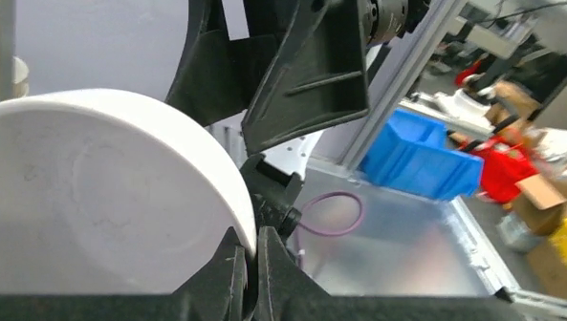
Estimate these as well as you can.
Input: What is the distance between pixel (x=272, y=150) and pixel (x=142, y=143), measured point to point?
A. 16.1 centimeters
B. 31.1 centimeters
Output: B
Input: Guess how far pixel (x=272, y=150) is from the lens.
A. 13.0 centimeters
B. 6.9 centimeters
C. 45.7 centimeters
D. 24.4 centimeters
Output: C
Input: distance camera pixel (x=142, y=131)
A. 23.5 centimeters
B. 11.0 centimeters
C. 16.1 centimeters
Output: B
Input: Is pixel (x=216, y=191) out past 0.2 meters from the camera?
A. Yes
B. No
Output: B
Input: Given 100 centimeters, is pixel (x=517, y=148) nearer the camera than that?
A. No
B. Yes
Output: A
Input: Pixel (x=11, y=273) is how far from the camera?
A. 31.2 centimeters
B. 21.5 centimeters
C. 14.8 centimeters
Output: C
